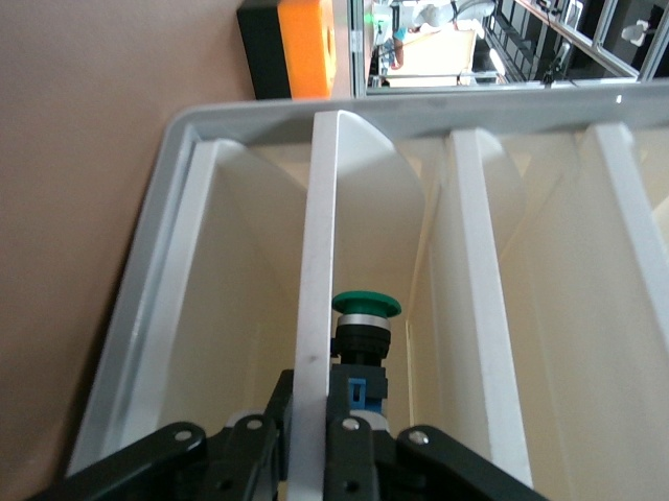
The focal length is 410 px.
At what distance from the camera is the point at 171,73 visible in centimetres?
21.7

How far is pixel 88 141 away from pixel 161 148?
50 millimetres

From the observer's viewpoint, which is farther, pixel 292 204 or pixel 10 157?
pixel 292 204

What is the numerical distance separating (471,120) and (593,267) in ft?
0.308

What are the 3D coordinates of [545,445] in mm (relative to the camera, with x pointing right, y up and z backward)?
(124, -114, -241)

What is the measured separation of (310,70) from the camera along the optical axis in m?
0.338

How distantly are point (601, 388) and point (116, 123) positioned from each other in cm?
24.9

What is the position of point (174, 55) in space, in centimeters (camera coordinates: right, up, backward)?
(-8.9, 10.9, -22.0)

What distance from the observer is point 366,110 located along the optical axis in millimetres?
205

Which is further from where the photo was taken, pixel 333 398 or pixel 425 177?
pixel 425 177

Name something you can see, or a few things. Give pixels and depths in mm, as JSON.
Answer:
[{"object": "green-capped button", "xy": [366, 303], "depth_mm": 218}]

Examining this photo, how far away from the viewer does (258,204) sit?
25.9 centimetres

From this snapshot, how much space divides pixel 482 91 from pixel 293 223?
5.77 inches

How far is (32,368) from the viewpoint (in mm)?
134

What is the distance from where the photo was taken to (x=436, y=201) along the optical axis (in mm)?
241

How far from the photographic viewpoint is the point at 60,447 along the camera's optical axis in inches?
5.74

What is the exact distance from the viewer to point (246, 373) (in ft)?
0.899

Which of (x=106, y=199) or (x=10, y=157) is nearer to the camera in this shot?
(x=10, y=157)
